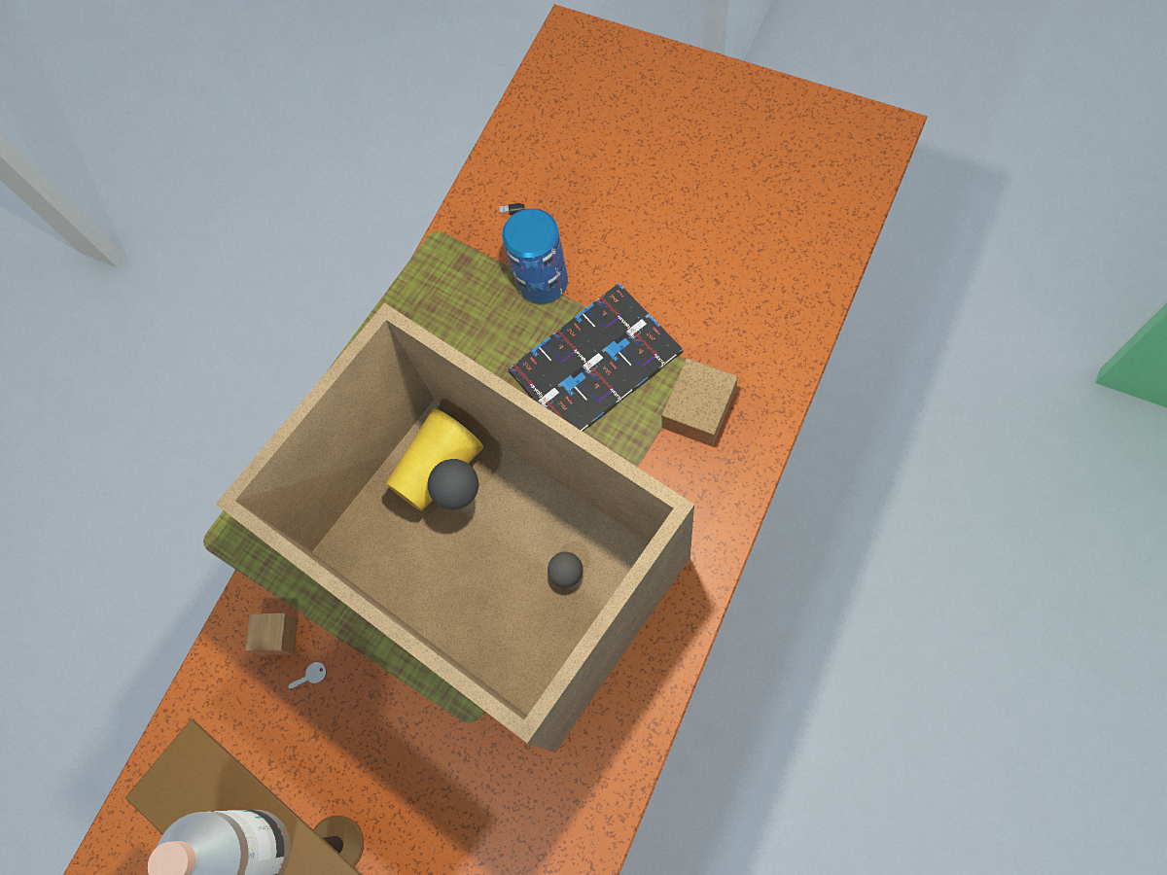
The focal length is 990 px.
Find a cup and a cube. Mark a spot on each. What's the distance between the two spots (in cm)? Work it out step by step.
Cup: at (429, 453), depth ~ 111.1 cm
Cube: at (271, 634), depth ~ 108.9 cm
Difference in the image plane ~ 26.2 cm
Depth difference = 111.1 - 108.9 = 2.2 cm
Distance = sqrt(difference in the image plane**2 + depth difference**2) = sqrt(26.2**2 + 2.2**2) = 26.3 cm
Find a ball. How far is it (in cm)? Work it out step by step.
Location: (452, 484)
Edges: (428, 484), (477, 484)
Apparent size = 477 - 428 = 49 px
Actual size ~ 5.4 cm
Distance = focal length * actual size / apparent size = 990 * 5.4 / 49 = 109.1 cm
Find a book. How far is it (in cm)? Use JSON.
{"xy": [596, 359], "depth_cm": 120.1}
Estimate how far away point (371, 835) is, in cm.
104.8
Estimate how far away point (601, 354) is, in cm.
120.3
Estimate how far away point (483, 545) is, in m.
1.141
